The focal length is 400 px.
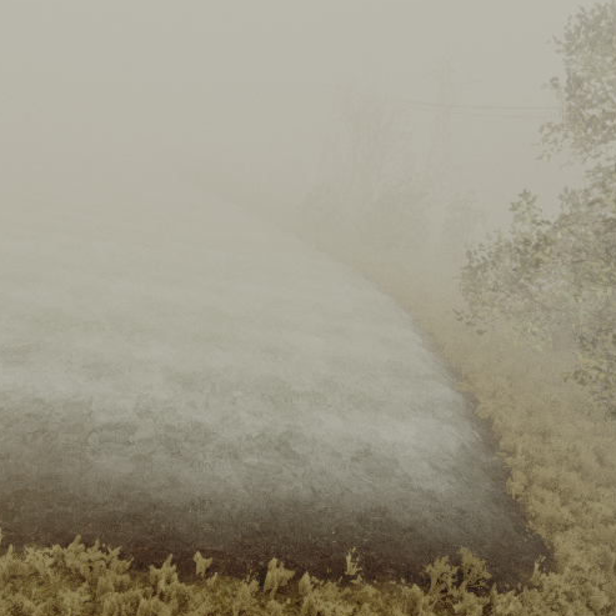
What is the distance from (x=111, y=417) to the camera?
873cm

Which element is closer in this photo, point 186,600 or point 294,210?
point 186,600

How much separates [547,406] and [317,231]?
852 inches

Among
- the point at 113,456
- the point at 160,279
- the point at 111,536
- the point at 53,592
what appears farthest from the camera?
the point at 160,279

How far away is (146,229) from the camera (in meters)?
25.2

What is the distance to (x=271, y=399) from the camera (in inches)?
424

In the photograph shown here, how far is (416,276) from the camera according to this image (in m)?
24.0

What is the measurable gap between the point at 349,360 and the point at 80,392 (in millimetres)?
8303

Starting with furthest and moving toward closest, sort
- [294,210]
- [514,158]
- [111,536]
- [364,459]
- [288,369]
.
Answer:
[514,158] → [294,210] → [288,369] → [364,459] → [111,536]

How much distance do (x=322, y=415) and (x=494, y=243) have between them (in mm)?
7874

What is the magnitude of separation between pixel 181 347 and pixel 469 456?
29.0 feet

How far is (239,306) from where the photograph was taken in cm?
1679

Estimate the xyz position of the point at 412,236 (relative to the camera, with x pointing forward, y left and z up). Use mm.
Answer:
(29861, -7739, 5107)

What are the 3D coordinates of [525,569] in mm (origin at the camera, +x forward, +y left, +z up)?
(7076, -4101, -4928)

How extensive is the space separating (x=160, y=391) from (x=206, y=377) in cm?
141

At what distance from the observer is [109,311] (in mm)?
13768

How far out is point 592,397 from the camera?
43.2 ft

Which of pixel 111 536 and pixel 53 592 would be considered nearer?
pixel 53 592

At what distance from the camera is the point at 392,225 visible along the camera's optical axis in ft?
98.6

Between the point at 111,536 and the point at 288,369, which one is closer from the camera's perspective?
the point at 111,536

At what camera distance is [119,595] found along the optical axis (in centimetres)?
508
